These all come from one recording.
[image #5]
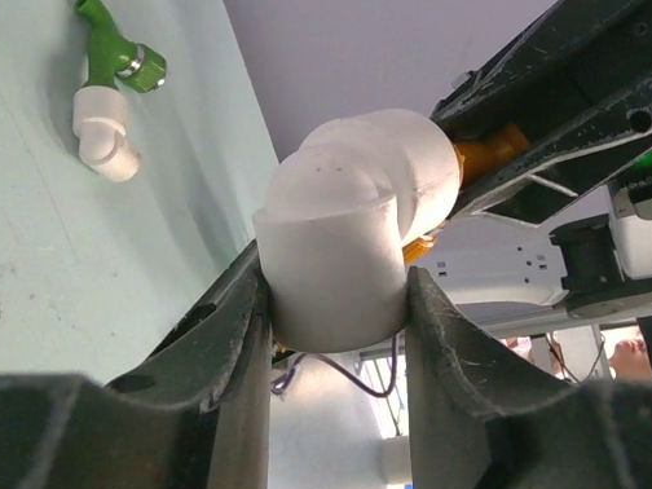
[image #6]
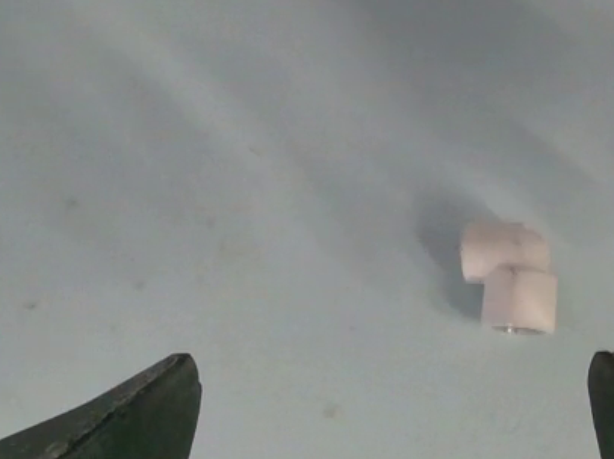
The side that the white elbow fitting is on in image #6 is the right.
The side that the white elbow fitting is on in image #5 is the left.
